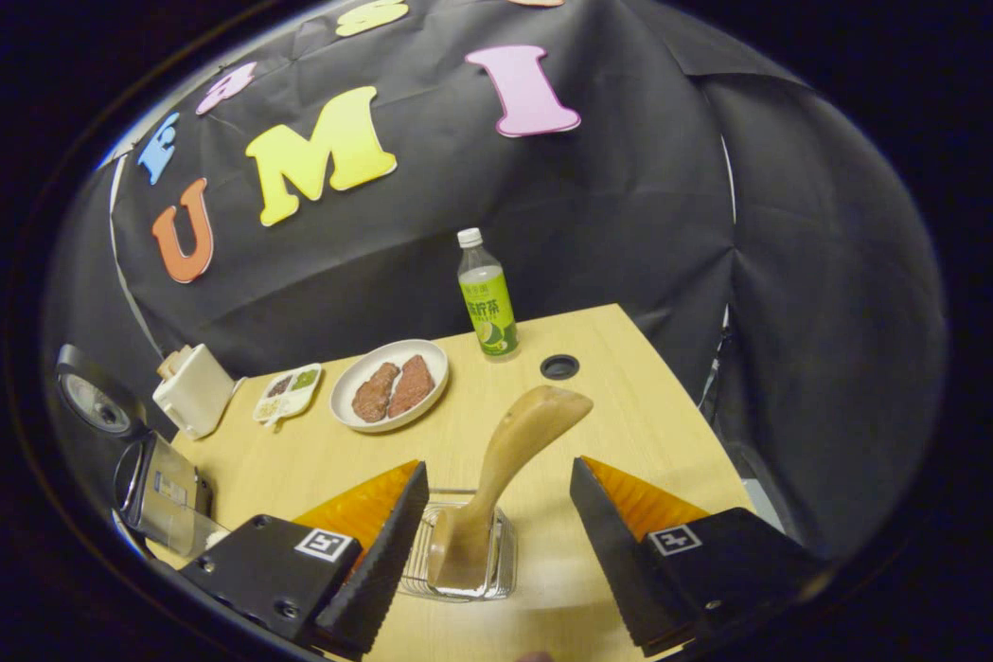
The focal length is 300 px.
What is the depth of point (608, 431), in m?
0.290
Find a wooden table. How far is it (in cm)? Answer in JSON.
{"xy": [635, 417], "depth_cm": 29.5}
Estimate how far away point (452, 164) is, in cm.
48.6
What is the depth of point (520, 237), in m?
0.574
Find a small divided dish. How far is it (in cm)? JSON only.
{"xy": [287, 393], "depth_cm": 50.3}
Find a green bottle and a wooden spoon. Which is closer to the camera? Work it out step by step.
Green bottle: at (488, 298), depth ≈ 38.9 cm
Wooden spoon: at (522, 436), depth ≈ 11.9 cm
Comparison: 11.9 < 38.9
Closer to the camera: wooden spoon
